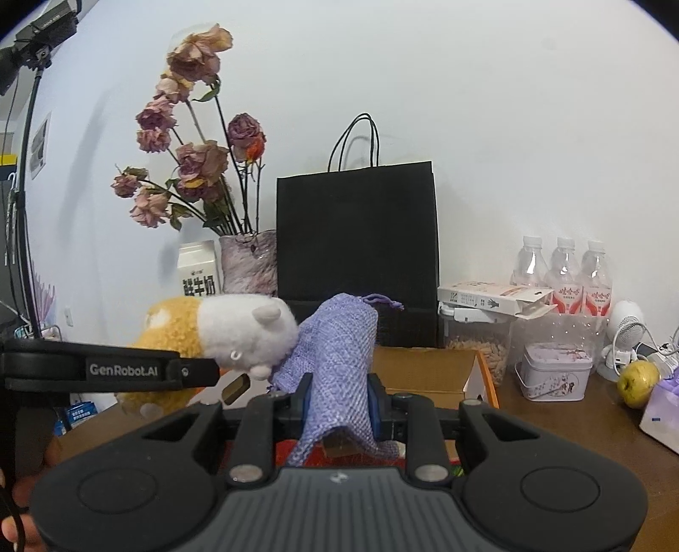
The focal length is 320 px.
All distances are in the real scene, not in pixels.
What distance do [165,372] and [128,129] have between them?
40.46 inches

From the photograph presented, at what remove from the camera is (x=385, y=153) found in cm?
50.5

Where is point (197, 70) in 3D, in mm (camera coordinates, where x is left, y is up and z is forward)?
(179, 294, 281)

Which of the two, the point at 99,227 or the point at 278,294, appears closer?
the point at 278,294

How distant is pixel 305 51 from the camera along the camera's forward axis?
1.617 feet

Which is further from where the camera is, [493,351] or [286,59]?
[286,59]

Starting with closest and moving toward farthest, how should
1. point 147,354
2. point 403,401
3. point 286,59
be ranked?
point 403,401, point 147,354, point 286,59

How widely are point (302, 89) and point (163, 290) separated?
633mm

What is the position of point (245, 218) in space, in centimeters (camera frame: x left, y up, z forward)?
(15.5, 14.4, 48.8)

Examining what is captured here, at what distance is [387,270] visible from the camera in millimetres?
441

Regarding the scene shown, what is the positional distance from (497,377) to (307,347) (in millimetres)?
358

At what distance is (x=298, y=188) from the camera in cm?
46.8

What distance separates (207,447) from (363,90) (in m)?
0.604

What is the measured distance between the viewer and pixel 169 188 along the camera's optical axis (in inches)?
19.77

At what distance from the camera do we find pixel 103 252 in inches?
34.64

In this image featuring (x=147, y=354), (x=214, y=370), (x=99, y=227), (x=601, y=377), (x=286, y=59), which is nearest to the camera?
(x=147, y=354)

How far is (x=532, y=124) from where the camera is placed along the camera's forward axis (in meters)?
0.396

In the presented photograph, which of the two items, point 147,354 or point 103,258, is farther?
point 103,258

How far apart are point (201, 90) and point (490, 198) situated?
0.699m

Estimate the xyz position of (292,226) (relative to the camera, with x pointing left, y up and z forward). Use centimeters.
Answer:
(7.6, 12.5, 48.4)

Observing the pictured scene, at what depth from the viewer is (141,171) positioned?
0.508 m

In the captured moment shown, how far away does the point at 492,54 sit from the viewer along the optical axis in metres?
0.378

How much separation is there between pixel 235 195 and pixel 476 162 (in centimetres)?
45.2
